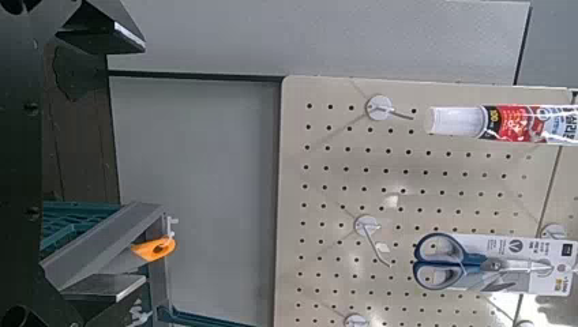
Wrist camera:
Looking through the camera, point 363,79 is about 15.7 inches away.
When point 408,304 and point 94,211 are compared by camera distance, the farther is point 408,304.
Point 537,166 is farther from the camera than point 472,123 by 5.2 inches.
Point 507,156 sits 16.5 inches from the camera.
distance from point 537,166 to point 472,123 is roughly 8.8 inches
